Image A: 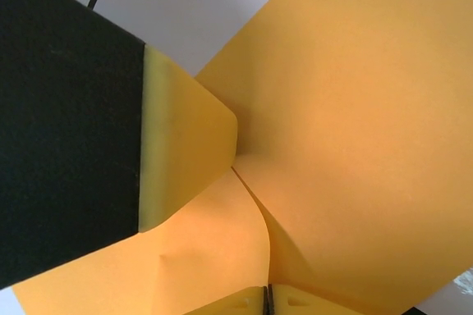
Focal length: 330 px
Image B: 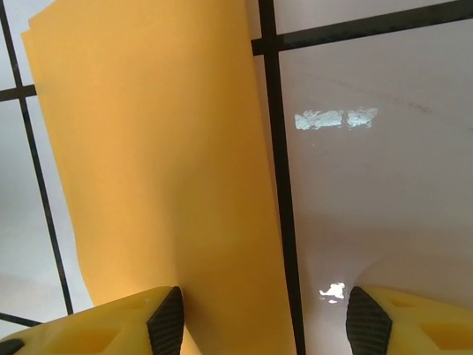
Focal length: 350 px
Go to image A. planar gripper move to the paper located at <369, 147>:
2.7 cm to the right, then 4.1 cm up
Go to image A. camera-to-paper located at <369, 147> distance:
8.9 cm
